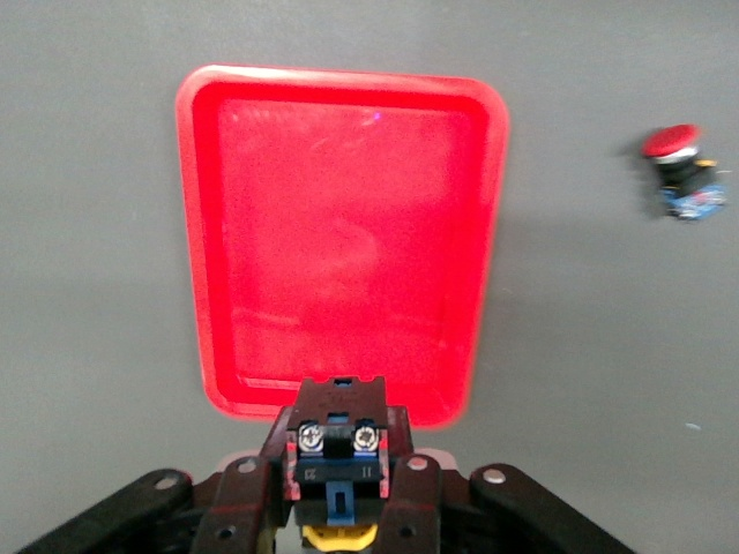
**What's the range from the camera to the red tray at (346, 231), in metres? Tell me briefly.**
From the viewpoint of this photo, the red tray at (346, 231) is 0.414 metres away.

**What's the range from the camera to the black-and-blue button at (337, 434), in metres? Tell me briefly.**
From the viewpoint of this photo, the black-and-blue button at (337, 434) is 0.120 metres away.

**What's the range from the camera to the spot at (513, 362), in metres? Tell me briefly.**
From the viewpoint of this photo, the spot at (513, 362) is 0.462 metres away.

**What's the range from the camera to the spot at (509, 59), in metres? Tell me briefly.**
From the viewpoint of this photo, the spot at (509, 59) is 0.360 metres away.

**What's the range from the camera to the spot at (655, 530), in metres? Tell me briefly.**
From the viewpoint of this photo, the spot at (655, 530) is 0.545 metres away.

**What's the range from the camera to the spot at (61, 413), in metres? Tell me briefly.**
From the viewpoint of this photo, the spot at (61, 413) is 0.496 metres away.

